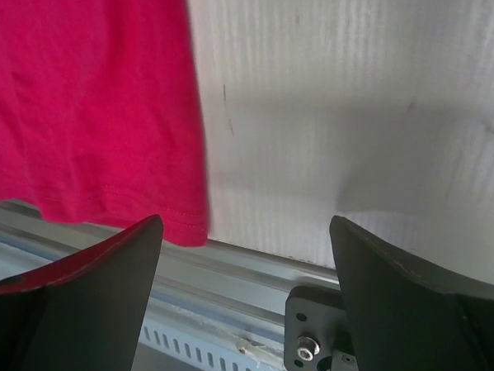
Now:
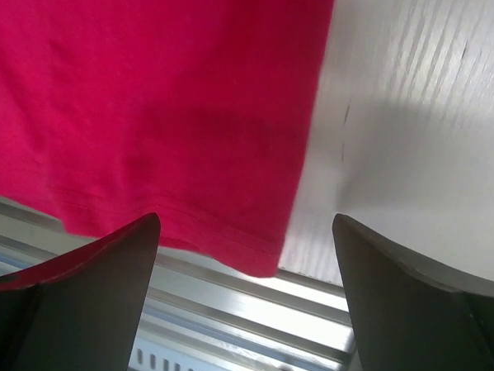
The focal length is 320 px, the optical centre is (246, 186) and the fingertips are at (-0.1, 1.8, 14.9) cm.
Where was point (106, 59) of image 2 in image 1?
[51, 80]
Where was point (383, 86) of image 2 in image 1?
[243, 67]
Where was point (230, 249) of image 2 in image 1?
[164, 225]
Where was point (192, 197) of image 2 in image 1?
[130, 182]
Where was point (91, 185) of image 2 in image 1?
[58, 181]
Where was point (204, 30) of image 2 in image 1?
[104, 44]
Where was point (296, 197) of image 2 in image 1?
[207, 172]
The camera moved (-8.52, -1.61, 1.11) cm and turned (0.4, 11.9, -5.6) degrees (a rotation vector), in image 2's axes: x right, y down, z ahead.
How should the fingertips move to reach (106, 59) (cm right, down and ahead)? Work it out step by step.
Same point in image 1: (51, 80)
Lens distortion: small
Corrected for the turn = (51, 80) rotated by (-0.4, -11.9, 5.6) degrees = (-40, 40)
Disparity in x = -40 - 106 = -146 px
Pixels from centre = -40 - 246 = -286 px
Depth = (focal length × move right - pixels from centre × move ahead) / disparity = (320 × (-8.52) - (-286) × 1.11) / (-146) = (-2726.4 - (-317.46)) / (-146) = -2408.94 / (-146) = 16.5 cm
Right of the camera = (x - centre x) × depth / focal length = (106 - 246) × 16.5 / 320 = -7.2 cm
Down from the camera = (y - centre y) × depth / focal length = (59 - 186) × 16.5 / 320 = -6.5 cm
From the fingertips = (right, down, depth) - fingertips = (-7.2, -6.5, 16.5) - (-0.1, 1.8, 14.9) = (-7.1, -8.3, 1.6) cm
Would the fingertips close on that exact spot? no
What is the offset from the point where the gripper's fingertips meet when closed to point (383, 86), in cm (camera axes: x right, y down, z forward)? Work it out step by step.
Same point in image 1: (243, 67)
Lens distortion: small
Corrected for the turn = (243, 67) rotated by (-0.4, -11.9, 5.6) degrees = (188, 64)
Disparity in x = 188 - 383 = -195 px
Pixels from centre = 188 - 246 = -58 px
Depth = (focal length × move right - pixels from centre × move ahead) / disparity = (320 × (-8.52) - (-58) × 1.11) / (-195) = (-2726.4 - (-64.38)) / (-195) = -2662.02 / (-195) = 13.7 cm
Right of the camera = (x - centre x) × depth / focal length = (383 - 246) × 13.7 / 320 = 5.9 cm
Down from the camera = (y - centre y) × depth / focal length = (86 - 186) × 13.7 / 320 = -4.3 cm
From the fingertips = (right, down, depth) - fingertips = (5.9, -4.3, 13.7) - (-0.1, 1.8, 14.9) = (6.0, -6.1, -1.2) cm
Would the fingertips close on that exact spot? no
